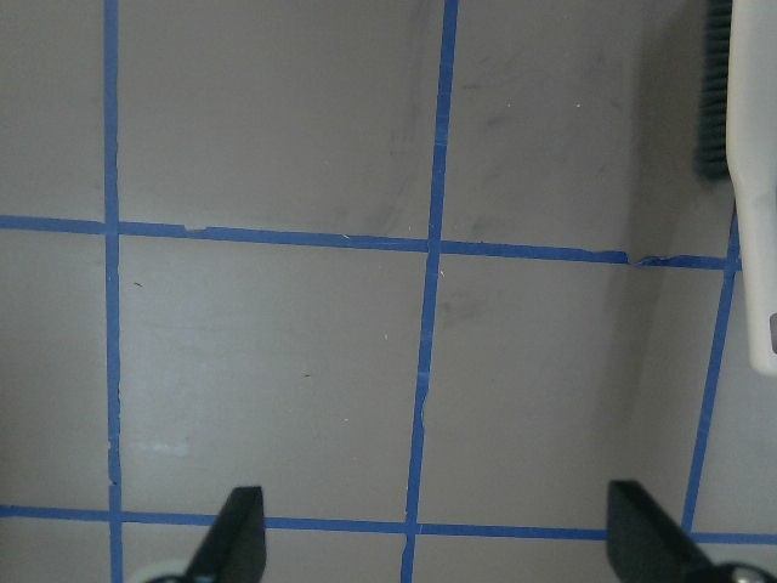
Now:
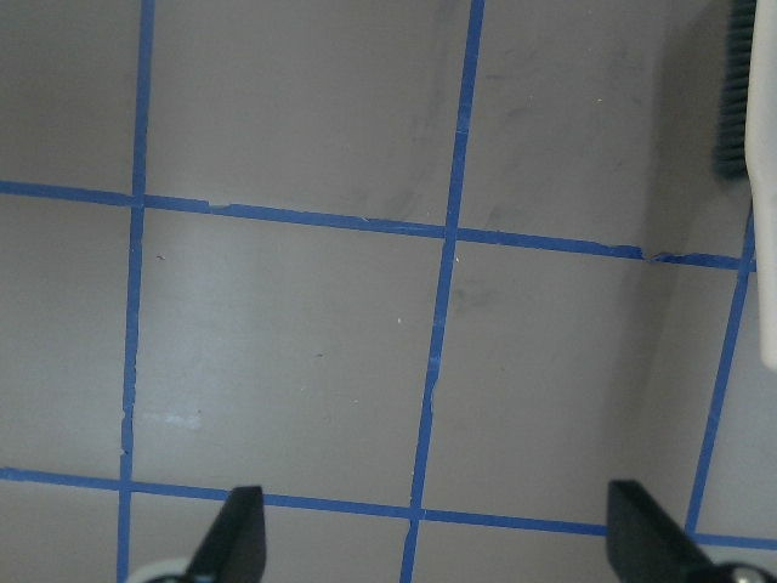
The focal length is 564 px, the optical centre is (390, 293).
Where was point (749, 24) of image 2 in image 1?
[726, 24]
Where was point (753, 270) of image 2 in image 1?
[739, 269]
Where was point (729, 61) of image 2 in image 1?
[707, 61]
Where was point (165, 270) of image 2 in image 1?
[144, 297]
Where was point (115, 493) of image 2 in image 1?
[106, 525]
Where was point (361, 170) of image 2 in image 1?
[339, 187]
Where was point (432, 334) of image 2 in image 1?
[420, 349]
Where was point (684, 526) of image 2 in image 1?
[681, 525]
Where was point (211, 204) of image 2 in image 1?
[188, 228]
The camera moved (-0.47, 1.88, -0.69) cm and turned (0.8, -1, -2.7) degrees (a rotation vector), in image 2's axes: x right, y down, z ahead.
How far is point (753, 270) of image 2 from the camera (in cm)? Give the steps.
In image 1: (739, 269)
Lens distortion: small
With the camera's turn undone = (739, 269) rotated by (-0.8, 1, 2.7) degrees = (753, 294)
Parallax in y = 294 - 270 = 24 px
Pixels from centre = 294 - 293 = 1 px
Depth = (focal length × move down - pixels from centre × move ahead) / parallax = (564 × 1.88 - 1 × (-0.69)) / 24 = (1060.32 - (-0.69)) / 24 = 1061.01 / 24 = 44.2 cm
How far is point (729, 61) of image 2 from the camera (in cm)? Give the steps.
In image 1: (707, 61)
Lens distortion: small
With the camera's turn undone = (707, 61) rotated by (-0.8, 1, 2.7) degrees = (729, 83)
Parallax in y = 83 - 61 = 22 px
Pixels from centre = 83 - 293 = -210 px
Depth = (focal length × move down - pixels from centre × move ahead) / parallax = (564 × 1.88 - (-210) × (-0.69)) / 22 = (1060.32 - 144.9) / 22 = 915.42 / 22 = 41.6 cm
